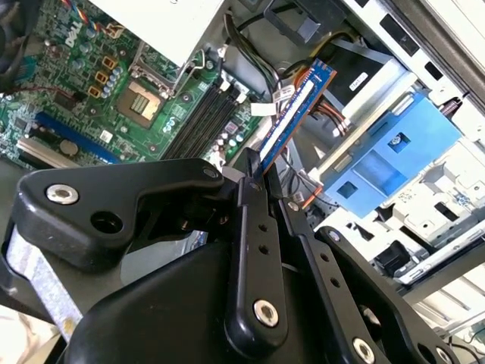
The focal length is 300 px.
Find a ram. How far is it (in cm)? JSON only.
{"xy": [295, 114], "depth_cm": 13.5}
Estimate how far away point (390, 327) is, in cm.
8.4
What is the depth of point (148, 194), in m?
0.086
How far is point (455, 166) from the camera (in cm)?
20.4
